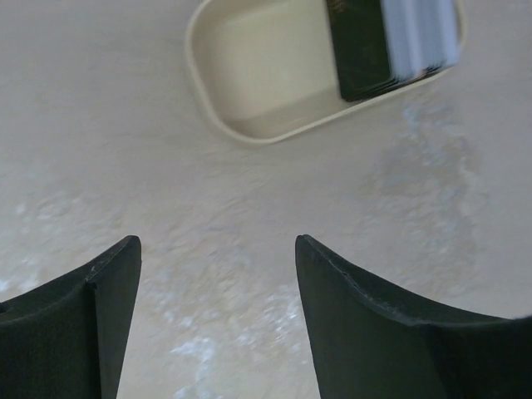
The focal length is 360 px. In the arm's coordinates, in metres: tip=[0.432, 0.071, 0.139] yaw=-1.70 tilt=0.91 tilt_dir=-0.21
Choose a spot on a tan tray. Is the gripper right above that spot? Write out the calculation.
Tan tray: at (259, 57)
Where the gripper would land: (202, 227)
Offset right in the picture ≈ 0.044 m
Offset up in the picture ≈ 0.129 m
Picture right, in the arm's axes = (cos(yaw), sin(yaw)) = (cos(-1.70), sin(-1.70)) = (-0.129, -0.992)
Picture up, in the arm's axes = (-sin(yaw), cos(yaw)) = (0.992, -0.129)
Move = offset right × picture right + offset up × picture up = 0.044 × (-0.129, -0.992) + 0.129 × (0.992, -0.129) = (0.122, -0.060) m
Goal = tip + move = (0.432, 0.071) + (0.122, -0.060) = (0.554, 0.011) m
Length of the move = √(0.122² + (-0.060)²) = 0.136 m
Lined up (within 0.02 m)? 0.136 ≥ 0.02, so no
